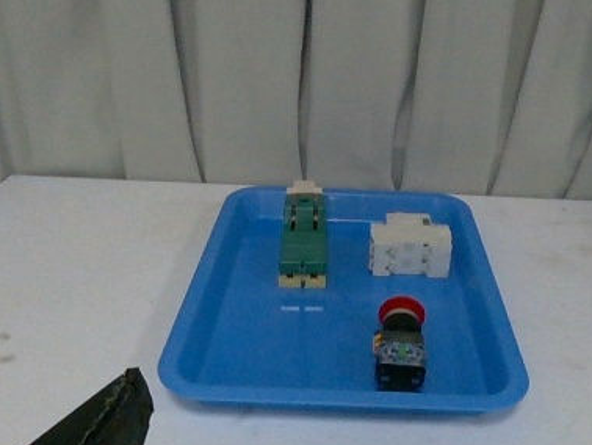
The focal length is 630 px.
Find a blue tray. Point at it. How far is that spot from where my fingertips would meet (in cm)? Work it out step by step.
Where the fingertips would meet: at (390, 379), depth: about 10.2 cm
Blue tray: at (227, 348), depth: about 51.2 cm
Ahead = object depth - fingertip depth = 51.2 - 10.2 = 41.0 cm
Right of the fingertips: about -9.7 cm
Down from the fingertips: about 6.1 cm
Distance = sqrt(ahead^2 + right^2 + down^2) = sqrt(41.0^2 + (-9.7)^2 + 6.1^2) = 42.6 cm
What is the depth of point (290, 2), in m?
0.623
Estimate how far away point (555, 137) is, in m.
0.702
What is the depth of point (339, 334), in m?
0.532
